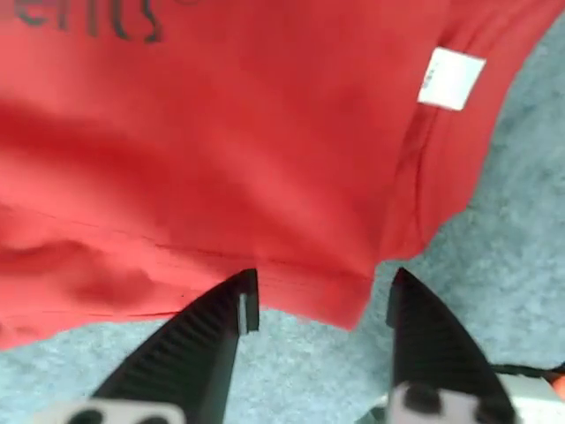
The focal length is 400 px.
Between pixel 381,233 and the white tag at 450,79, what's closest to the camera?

The white tag at 450,79 is nearer.

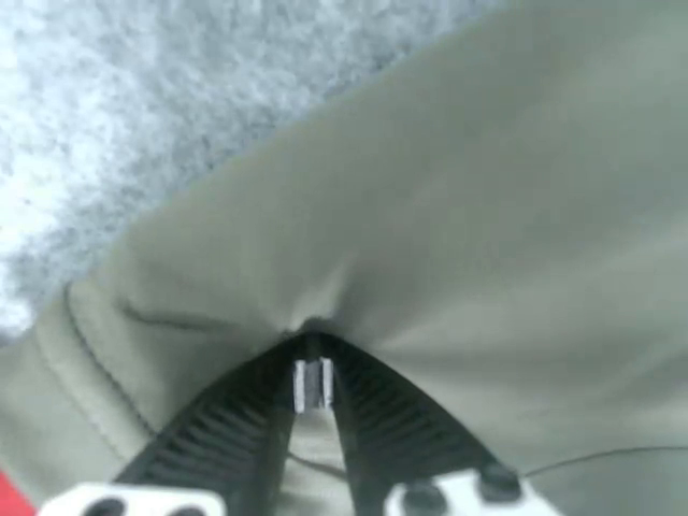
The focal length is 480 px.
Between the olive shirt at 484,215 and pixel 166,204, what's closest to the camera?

Pixel 166,204 is nearer.

